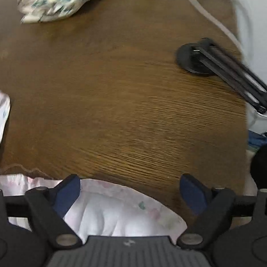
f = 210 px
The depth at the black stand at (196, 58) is 9.1 inches.
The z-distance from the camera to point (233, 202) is 3.1 inches.
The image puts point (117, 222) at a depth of 6.1 inches.
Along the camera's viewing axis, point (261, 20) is 16.2 inches out.
